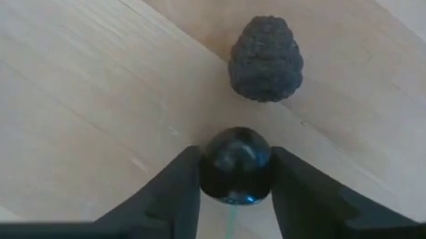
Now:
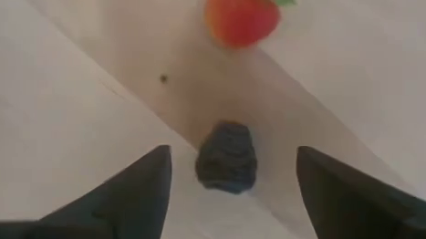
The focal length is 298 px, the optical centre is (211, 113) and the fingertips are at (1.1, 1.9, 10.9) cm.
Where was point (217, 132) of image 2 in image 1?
[252, 27]
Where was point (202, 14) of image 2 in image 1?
out of view
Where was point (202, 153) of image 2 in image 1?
[237, 54]
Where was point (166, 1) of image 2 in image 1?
out of view
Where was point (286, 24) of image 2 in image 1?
out of view
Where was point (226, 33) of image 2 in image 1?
out of view
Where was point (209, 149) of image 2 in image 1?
[247, 43]
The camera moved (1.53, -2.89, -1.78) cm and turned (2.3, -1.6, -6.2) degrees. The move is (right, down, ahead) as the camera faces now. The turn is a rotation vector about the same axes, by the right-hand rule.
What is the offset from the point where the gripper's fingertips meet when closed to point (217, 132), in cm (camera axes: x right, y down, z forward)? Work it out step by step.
Match in image 1: (252, 27)
Lens distortion: small
Corrected for the turn = (252, 27) rotated by (-2.3, 1.6, 6.2) degrees = (268, 45)
Disparity in y = 45 - 132 = -87 px
Pixels from centre = 45 - 113 = -68 px
Depth = (focal length × move down - pixels from centre × move ahead) / disparity = (298 × (-2.89) - (-68) × (-1.78)) / (-87) = (-861.22 - 121.04) / (-87) = -982.26 / (-87) = 11.3 cm
Right of the camera = (x - centre x) × depth / focal length = (217 - 211) × 11.3 / 298 = 0.2 cm
Down from the camera = (y - centre y) × depth / focal length = (132 - 113) × 11.3 / 298 = 0.7 cm
From the fingertips = (right, down, depth) - fingertips = (0.2, 0.7, 11.3) - (1.1, 1.9, 10.9) = (-0.9, -1.2, 0.4) cm
Between the fingers? maybe
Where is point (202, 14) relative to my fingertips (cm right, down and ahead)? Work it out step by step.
Match in image 1: out of view, so can't triangulate
Depth ≈ 11.5 cm
Right of the camera = (x - centre x) × depth / focal length = (202 - 211) × 11.5 / 298 = -0.3 cm
Down from the camera = (y - centre y) × depth / focal length = (14 - 113) × 11.5 / 298 = -3.8 cm
From the fingertips = (right, down, depth) - fingertips = (-0.3, -3.8, 11.5) - (1.1, 1.9, 10.9) = (-1.4, -5.7, 0.6) cm
Between the fingers? no
